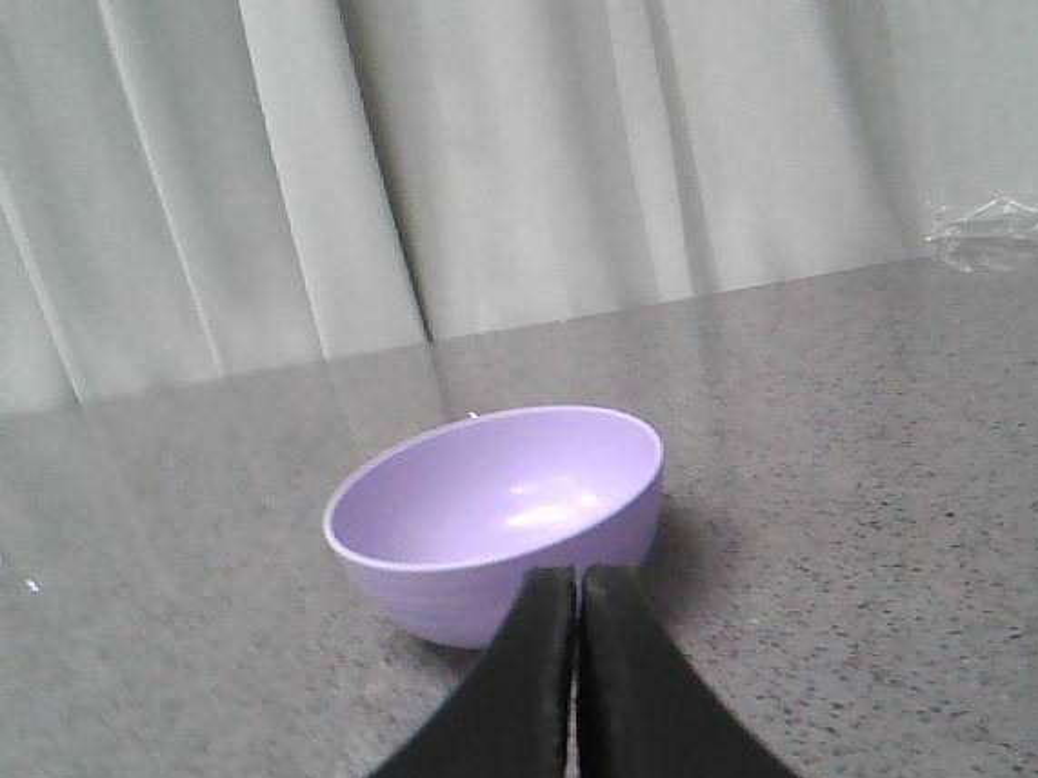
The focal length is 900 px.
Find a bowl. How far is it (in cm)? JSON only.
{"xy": [439, 526], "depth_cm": 38.8}
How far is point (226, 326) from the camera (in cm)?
78.9
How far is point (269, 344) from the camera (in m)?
0.80
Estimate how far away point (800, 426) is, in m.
0.48
